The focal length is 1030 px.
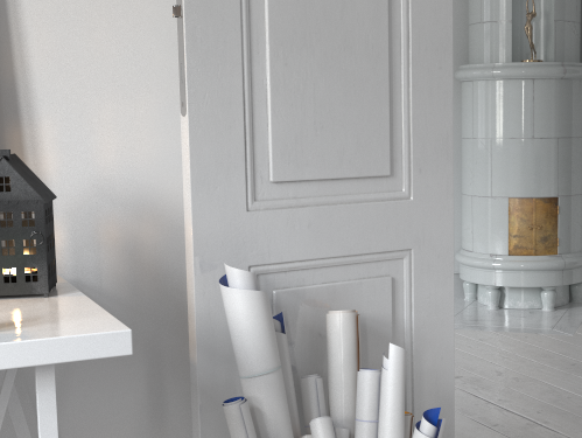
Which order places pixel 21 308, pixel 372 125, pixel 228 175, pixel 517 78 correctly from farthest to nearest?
pixel 517 78 > pixel 372 125 > pixel 228 175 > pixel 21 308

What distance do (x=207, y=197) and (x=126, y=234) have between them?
0.21 metres

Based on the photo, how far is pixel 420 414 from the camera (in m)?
2.39

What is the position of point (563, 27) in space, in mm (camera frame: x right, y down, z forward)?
(1460, -1027, 5457)

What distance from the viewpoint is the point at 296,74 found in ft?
7.08

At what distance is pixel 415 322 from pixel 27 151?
920mm

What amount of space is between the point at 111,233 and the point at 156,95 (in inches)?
11.7

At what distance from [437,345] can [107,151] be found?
0.87 m

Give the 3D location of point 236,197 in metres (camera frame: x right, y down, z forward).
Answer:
(-0.11, -0.04, 2.11)

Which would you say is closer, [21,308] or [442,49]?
[21,308]

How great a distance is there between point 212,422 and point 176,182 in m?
0.50

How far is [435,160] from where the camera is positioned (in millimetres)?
2360

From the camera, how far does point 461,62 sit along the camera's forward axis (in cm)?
589

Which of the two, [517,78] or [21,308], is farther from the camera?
[517,78]

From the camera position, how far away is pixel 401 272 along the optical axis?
234 centimetres

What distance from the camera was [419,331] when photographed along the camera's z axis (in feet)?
7.78

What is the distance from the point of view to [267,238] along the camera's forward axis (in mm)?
2149

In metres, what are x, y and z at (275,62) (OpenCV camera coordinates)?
(-0.03, -0.32, 2.13)

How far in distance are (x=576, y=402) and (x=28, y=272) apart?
100.0 inches

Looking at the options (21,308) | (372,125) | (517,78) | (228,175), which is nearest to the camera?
(21,308)

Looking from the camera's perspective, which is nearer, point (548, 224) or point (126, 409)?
point (126, 409)

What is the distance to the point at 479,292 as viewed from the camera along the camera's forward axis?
5817mm

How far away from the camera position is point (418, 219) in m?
2.35
